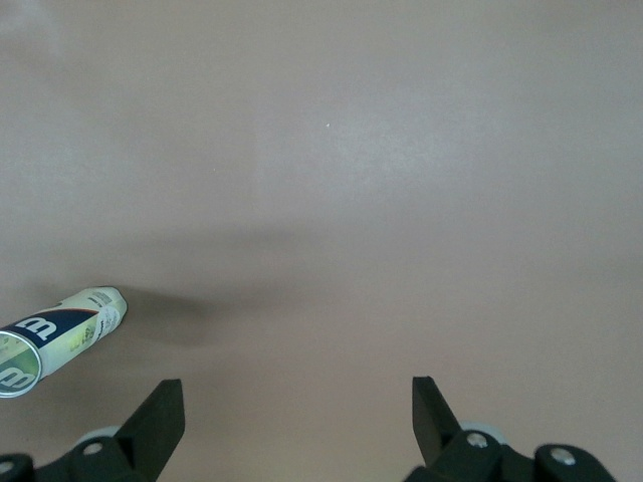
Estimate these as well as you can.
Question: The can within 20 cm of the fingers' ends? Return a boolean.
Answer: False

